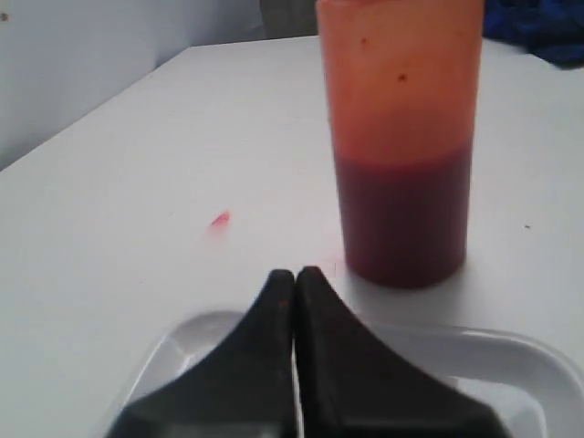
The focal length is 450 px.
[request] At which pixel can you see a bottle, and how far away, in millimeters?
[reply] column 401, row 137, 192 mm
